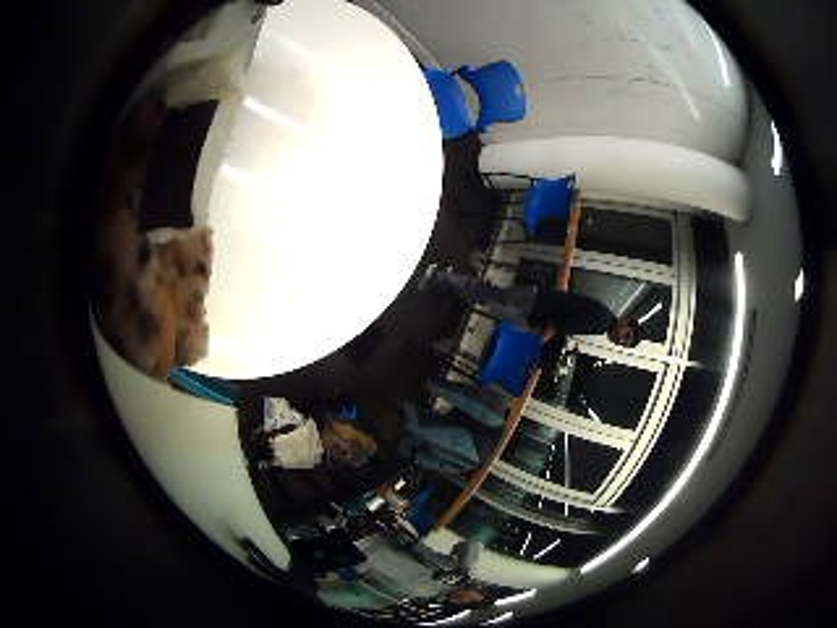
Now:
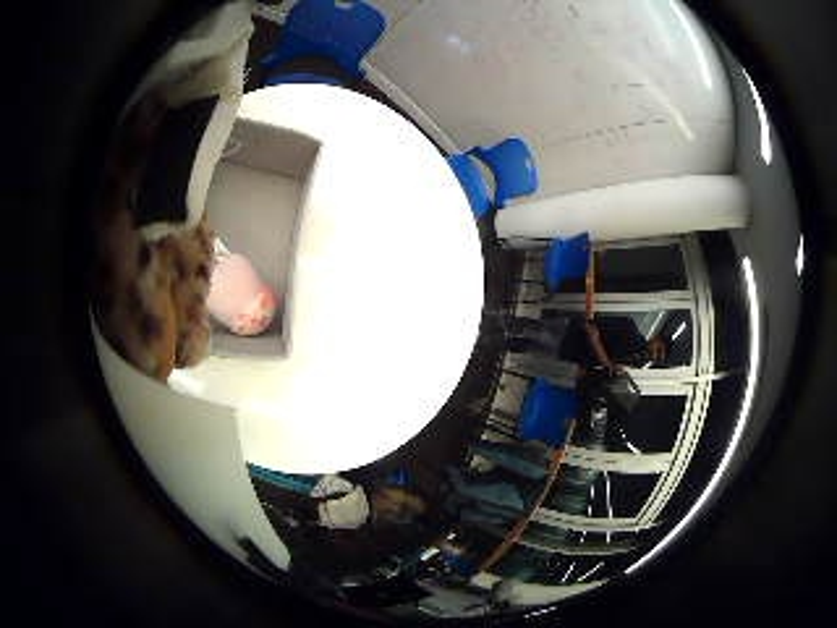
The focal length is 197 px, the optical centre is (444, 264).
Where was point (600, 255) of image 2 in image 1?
[586, 211]
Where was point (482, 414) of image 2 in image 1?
[448, 355]
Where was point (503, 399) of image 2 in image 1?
[469, 340]
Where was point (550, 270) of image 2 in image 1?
[530, 209]
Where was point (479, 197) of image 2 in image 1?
[458, 117]
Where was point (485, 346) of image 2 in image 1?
[454, 284]
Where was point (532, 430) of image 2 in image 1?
[491, 373]
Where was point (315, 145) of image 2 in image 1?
out of view
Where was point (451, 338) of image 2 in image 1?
[390, 235]
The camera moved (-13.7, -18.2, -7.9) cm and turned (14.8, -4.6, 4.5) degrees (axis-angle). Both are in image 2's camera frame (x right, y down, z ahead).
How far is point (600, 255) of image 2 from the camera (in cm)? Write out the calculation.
Same point in image 1: (586, 211)
Lens distortion: too large to triangulate
Estimated depth: about 258.3 cm
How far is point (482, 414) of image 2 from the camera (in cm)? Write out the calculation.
Same point in image 1: (448, 355)
Lens distortion: too large to triangulate
Estimated depth: about 204.3 cm
